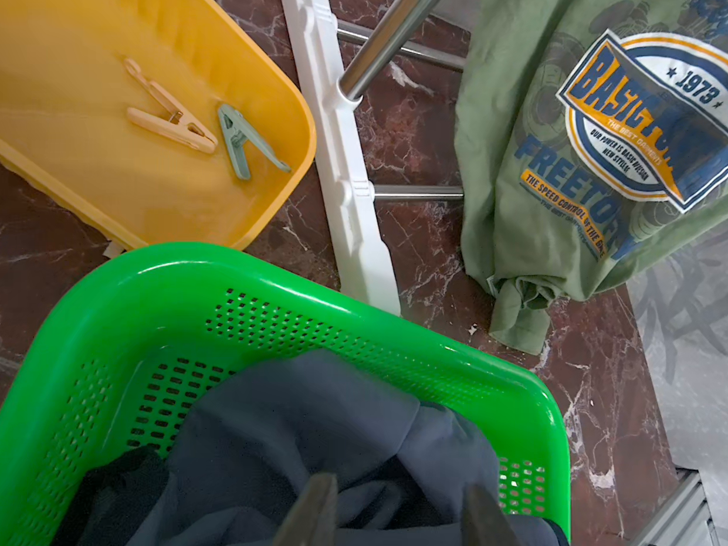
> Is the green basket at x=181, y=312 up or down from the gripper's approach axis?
down
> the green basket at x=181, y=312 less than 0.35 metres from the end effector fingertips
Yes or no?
yes
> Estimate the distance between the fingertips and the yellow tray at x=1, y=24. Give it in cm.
roughly 36.4 centimetres
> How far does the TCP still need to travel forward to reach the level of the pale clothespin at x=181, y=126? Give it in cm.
roughly 24.8 centimetres
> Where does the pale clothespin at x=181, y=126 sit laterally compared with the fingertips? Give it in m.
0.162 metres left
